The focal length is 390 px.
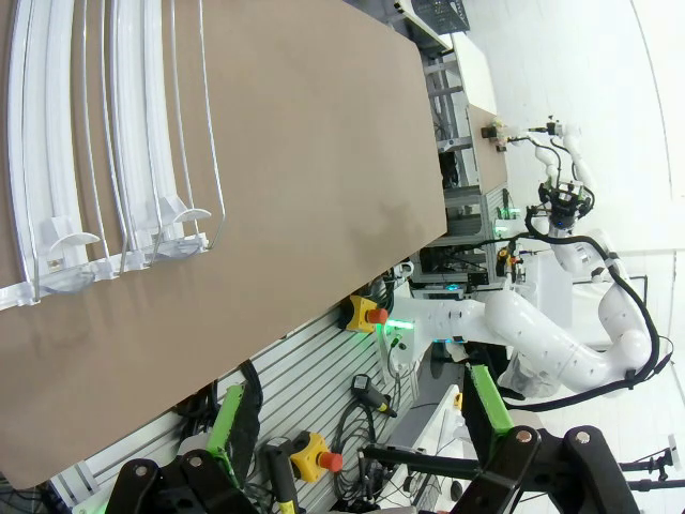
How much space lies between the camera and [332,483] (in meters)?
0.86

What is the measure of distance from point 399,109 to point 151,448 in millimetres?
894

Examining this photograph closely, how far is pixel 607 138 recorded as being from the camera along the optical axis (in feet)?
10.68

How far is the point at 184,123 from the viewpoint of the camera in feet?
1.29

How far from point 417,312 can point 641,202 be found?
11.958 ft

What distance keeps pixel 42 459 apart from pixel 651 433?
3.66m

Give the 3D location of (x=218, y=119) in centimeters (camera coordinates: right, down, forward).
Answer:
(-16.3, -19.6, 43.6)

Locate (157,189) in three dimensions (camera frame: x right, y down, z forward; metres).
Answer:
(-0.201, -0.092, 0.363)

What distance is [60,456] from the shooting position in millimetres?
259

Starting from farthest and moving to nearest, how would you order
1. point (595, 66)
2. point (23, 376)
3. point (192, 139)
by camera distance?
point (595, 66)
point (192, 139)
point (23, 376)

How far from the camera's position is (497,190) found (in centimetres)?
266.7

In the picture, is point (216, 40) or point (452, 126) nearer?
point (216, 40)

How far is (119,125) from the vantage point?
1.043 feet

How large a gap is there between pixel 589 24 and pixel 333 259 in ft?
14.65

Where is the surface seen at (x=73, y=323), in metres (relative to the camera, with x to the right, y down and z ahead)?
(-0.252, 0.043, 0.289)

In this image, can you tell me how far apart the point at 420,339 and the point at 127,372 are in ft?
2.70

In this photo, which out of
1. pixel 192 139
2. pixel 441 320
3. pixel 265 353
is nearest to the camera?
pixel 192 139

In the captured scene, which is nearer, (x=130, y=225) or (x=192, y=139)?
(x=130, y=225)

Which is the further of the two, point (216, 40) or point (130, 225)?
point (216, 40)

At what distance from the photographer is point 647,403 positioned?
2.67 m

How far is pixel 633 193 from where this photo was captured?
3210mm

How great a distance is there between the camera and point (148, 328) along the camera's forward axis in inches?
14.17

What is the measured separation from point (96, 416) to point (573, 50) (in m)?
4.72
